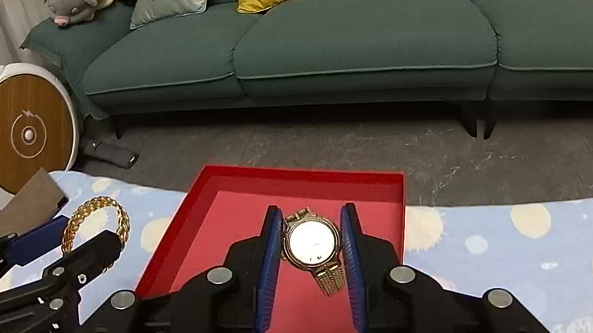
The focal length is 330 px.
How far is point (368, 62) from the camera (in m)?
0.766
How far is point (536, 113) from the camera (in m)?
0.939
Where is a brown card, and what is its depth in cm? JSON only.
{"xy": [41, 197], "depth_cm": 43.1}
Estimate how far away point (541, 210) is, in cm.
29.0
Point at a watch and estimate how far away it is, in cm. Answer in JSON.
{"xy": [310, 238], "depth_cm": 11.2}
